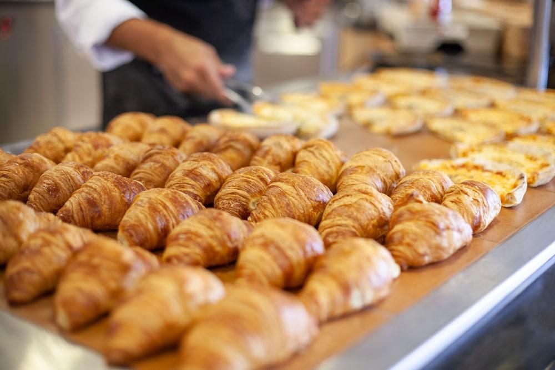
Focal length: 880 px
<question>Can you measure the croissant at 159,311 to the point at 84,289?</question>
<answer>Around 90 mm</answer>
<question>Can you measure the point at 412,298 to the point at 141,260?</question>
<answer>Around 266 mm</answer>
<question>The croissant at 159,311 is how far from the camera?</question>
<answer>Around 750 mm</answer>
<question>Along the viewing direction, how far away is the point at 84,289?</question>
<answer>Around 799 mm</answer>
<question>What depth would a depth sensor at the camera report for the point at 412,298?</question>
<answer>Around 861 mm</answer>
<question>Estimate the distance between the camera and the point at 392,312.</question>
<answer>Around 835 mm</answer>
